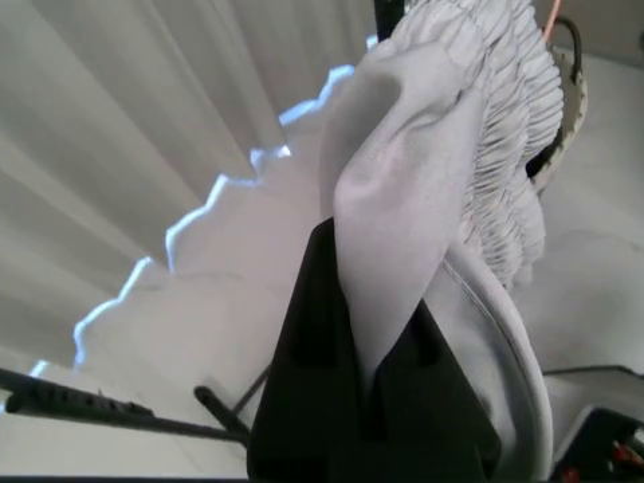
Straight-line distance, the point at (74, 200) to the point at (16, 244) (centimetres)?
approximately 18.3 centimetres
Straight-line distance, the point at (148, 204) to the point at (167, 263) (centimetres)?
approximately 20.9 centimetres
Straight-line distance, the point at (254, 396) to the point at (44, 231) (centimetres)?
approximately 70.5 centimetres
Estimate the distance from the camera to the point at (74, 200). Measure in centimetres.
approximately 109.0 centimetres
From the camera, how far is the point at (167, 263) (centimetres)?
approximately 141.5 centimetres
Work out which of the point at (16, 244) and the point at (148, 204) is closer to the camera.
the point at (16, 244)
Looking at this photo, would you say the point at (254, 396) is nearer to the camera than the point at (313, 163)? (Y/N)
Y
Give the depth of the point at (44, 231) relative to the camera. Measure in centimetres.
approximately 111.4 centimetres
